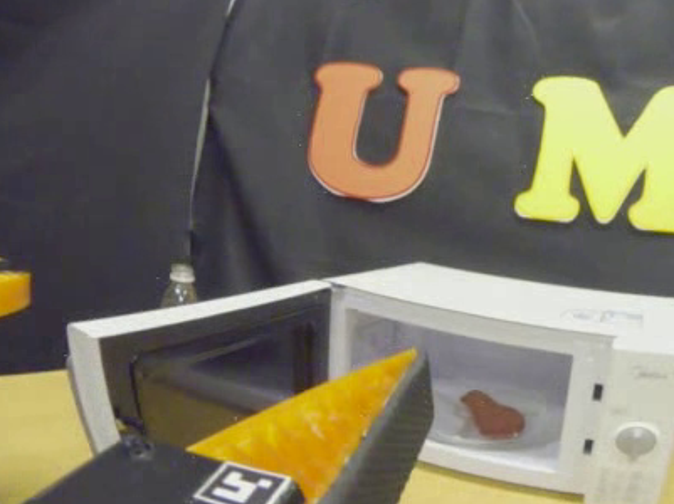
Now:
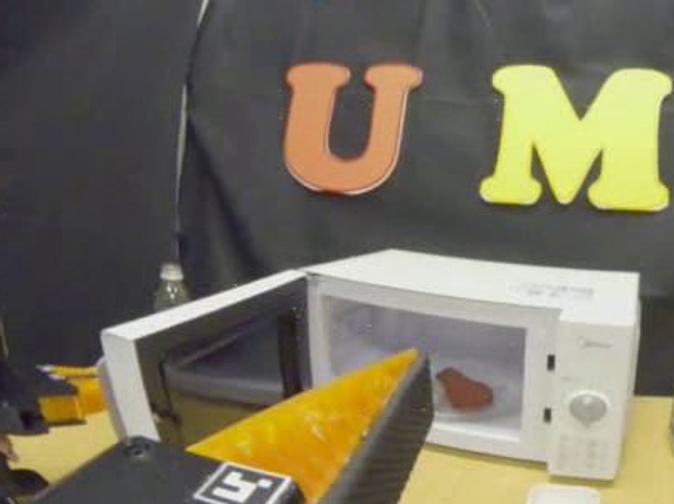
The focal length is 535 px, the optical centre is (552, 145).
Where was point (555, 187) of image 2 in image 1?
[594, 205]
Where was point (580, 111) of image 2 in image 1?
[624, 127]
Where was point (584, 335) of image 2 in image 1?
[638, 365]
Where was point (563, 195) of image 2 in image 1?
[603, 214]
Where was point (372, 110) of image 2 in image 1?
[404, 115]
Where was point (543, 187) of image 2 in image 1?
[582, 204]
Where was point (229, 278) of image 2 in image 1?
[243, 283]
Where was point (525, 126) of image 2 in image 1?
[565, 140]
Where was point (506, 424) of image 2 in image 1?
[541, 453]
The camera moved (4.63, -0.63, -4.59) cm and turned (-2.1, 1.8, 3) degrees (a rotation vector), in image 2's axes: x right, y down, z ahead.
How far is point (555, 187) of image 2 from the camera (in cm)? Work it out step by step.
In image 1: (594, 205)
Lens distortion: too large to triangulate
Depth ≈ 101.5 cm
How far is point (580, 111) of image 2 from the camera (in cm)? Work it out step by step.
In image 1: (624, 127)
Lens distortion: small
Corrected for the turn = (624, 127) rotated by (2.1, -1.8, -3) degrees = (606, 104)
Parallax in x = 606 − 580 = 26 px
Pixels from centre = 606 − 552 = 54 px
Depth = (focal length × move right − pixels from centre × move ahead) ÷ parallax = (535 × 4.63 − 54 × (-4.59)) ÷ 26 = (2477.05 − (-247.86)) ÷ 26 = 2724.91 ÷ 26 = 104.8 cm
